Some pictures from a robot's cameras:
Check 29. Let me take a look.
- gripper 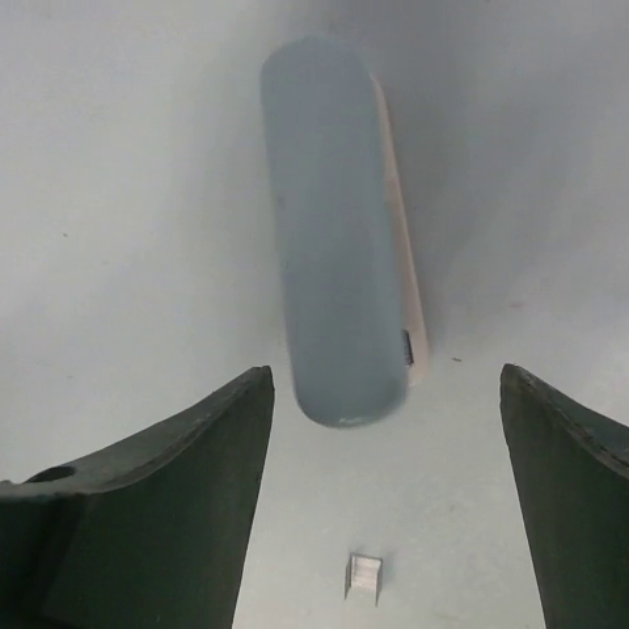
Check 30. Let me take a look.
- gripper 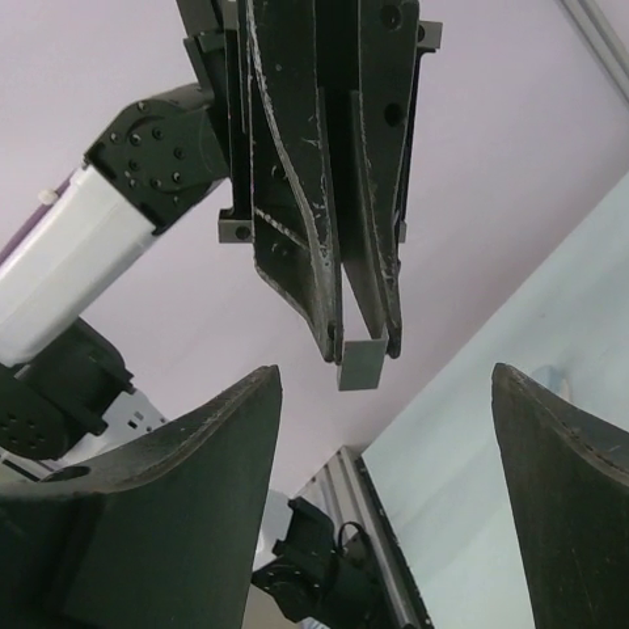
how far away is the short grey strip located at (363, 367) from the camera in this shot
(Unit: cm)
The depth is 15.4 cm.
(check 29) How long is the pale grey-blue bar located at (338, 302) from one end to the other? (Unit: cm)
around 9.9 cm
